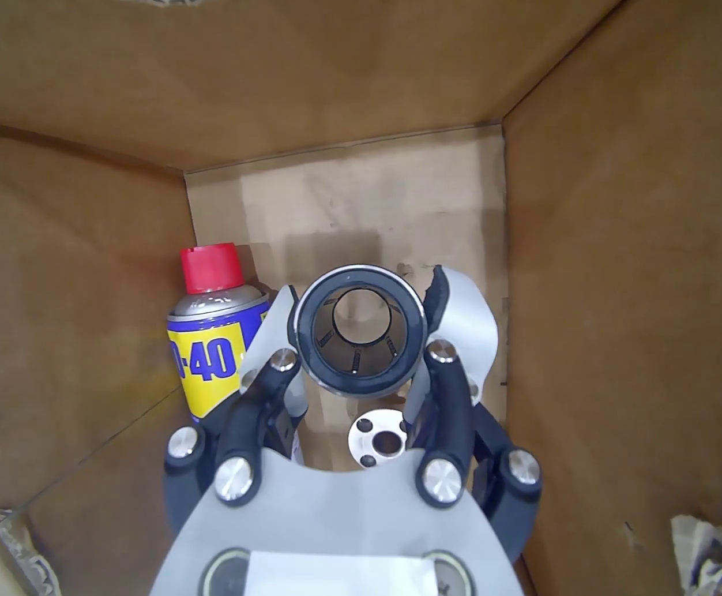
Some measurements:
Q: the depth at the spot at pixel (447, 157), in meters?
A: 0.167
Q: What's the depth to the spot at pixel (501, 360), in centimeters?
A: 19.6
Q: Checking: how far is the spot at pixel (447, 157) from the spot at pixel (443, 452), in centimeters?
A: 16.4
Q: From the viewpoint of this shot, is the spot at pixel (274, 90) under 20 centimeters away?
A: yes
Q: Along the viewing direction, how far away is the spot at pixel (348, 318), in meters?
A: 0.199
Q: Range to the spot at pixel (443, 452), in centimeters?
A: 6.3
